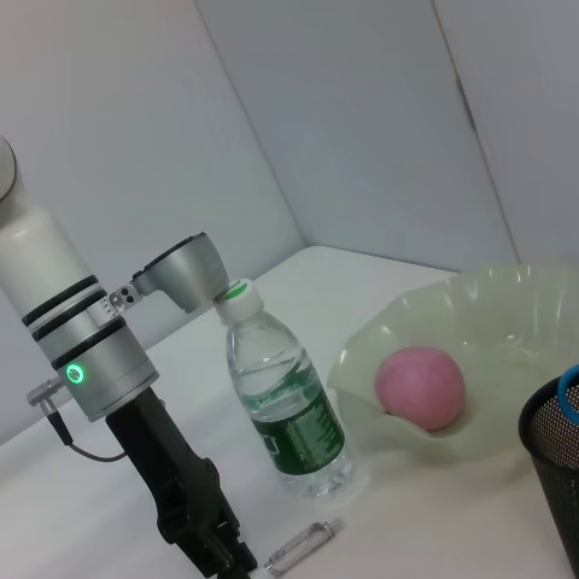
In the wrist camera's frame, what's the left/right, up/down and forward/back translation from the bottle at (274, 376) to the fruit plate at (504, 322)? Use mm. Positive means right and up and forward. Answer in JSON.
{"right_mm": 197, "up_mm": 35, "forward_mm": 86}
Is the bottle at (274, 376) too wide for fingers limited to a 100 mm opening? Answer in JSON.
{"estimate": false}
